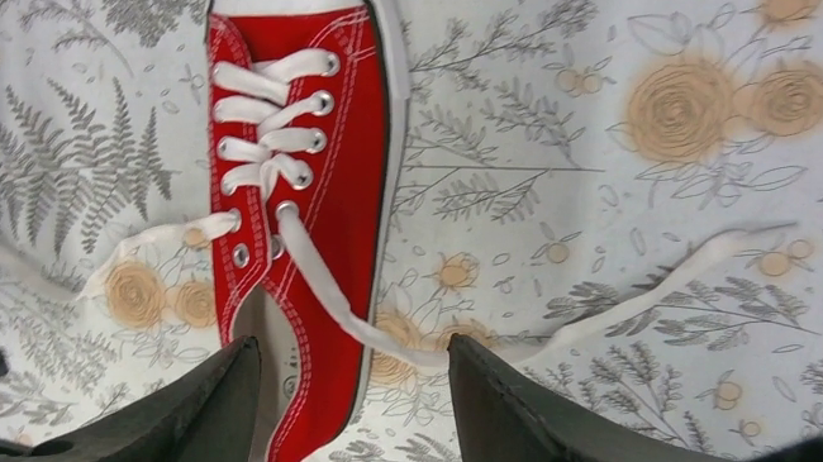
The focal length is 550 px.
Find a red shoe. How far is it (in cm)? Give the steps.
Pixel: (308, 71)
Endpoints: (308, 15), (308, 455)
Apparent span = 455 - 15 = 440 px
Real span ≈ 18.8 cm
Distance from the camera = focal length · real span / apparent span = 550 · 18.8 / 440 = 23.5 cm
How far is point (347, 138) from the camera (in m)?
0.229
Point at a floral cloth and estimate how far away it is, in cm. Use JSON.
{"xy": [651, 110], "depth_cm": 23.6}
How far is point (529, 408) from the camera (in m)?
0.093
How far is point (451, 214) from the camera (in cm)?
26.5
